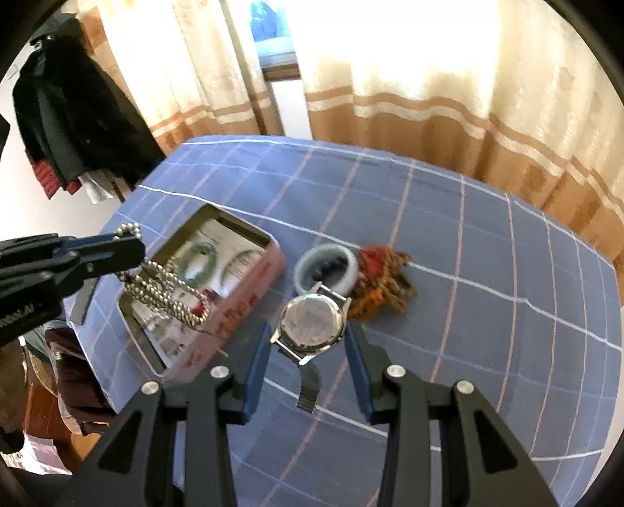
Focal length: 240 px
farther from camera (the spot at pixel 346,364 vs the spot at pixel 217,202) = the spot at pixel 217,202
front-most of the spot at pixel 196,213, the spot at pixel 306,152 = the spot at pixel 196,213
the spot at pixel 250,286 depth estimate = 24.7 cm
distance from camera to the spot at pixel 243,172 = 40.5 cm
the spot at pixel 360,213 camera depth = 31.0 cm
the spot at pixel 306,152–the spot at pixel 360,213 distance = 17.6 cm
